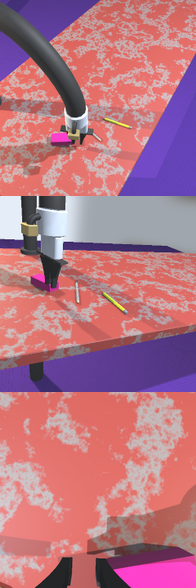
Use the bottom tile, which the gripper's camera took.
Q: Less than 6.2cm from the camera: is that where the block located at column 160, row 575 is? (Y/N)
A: N
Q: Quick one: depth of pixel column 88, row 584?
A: From where the picture was taken, pixel column 88, row 584 is about 16.8cm away.
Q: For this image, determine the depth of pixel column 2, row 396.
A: In camera coordinates, pixel column 2, row 396 has a depth of 16.5cm.
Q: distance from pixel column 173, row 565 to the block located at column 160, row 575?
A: As the crow flies, pixel column 173, row 565 to the block located at column 160, row 575 is 1.4cm.
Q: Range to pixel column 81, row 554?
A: Pixel column 81, row 554 has a depth from the camera of 16.8cm.
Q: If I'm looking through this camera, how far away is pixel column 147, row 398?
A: Pixel column 147, row 398 has a depth from the camera of 18.1cm.
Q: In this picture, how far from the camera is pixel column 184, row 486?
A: Along the camera's viewing axis, pixel column 184, row 486 is 18.2cm out.
